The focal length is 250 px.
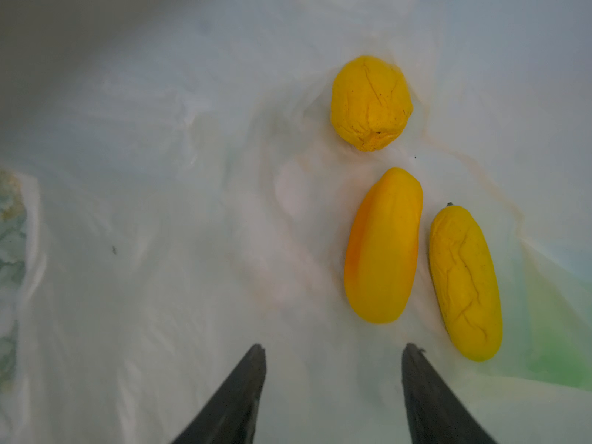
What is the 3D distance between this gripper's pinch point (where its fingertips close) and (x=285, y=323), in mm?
94

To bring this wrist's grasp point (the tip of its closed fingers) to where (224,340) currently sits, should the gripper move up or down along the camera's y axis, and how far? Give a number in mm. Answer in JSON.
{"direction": "down", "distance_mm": 25}

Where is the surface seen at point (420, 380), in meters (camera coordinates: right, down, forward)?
(0.041, 0.048, 0.077)

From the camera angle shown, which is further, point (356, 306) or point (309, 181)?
point (309, 181)

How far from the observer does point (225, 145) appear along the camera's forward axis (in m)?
0.213

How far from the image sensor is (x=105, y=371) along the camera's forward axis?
159mm

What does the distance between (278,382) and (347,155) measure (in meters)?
0.186

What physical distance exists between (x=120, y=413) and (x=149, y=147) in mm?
157

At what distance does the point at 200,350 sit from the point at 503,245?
0.308 meters

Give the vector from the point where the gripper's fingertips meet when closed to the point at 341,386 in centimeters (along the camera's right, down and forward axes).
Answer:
(2.1, 6.4, 8.5)

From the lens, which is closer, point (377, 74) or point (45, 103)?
point (377, 74)

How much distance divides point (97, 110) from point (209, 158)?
80 mm

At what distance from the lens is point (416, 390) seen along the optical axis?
0.266 ft

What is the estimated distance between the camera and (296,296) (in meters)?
0.191

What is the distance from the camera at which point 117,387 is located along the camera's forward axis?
0.519ft

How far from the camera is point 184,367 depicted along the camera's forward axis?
16.6 centimetres

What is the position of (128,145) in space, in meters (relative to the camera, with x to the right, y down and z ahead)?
(-0.118, -0.052, 0.198)

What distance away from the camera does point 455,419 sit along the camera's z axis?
0.059m

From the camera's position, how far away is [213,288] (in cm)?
18.2

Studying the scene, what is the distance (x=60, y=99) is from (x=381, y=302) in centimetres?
26.1

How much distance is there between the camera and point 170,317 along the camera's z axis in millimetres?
173

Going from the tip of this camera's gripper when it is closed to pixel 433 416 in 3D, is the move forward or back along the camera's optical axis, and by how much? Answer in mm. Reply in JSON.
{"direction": "back", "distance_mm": 28}

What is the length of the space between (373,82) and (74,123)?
21.1 centimetres

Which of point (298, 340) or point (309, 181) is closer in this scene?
point (298, 340)

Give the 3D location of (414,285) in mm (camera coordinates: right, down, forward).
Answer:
(109, 54, 213)
